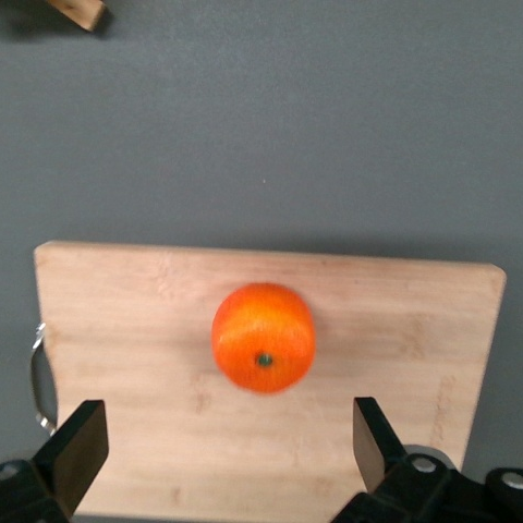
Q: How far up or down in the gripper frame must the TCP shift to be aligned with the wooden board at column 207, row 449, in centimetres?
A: down: 10.1 cm
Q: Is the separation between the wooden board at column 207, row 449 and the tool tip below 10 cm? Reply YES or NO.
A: NO
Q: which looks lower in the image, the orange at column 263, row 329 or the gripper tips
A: the gripper tips
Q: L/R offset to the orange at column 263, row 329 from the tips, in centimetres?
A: right: 1.3 cm
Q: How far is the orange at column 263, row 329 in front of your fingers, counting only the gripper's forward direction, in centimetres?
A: 8.8 cm
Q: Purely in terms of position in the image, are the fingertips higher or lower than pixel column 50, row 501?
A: higher
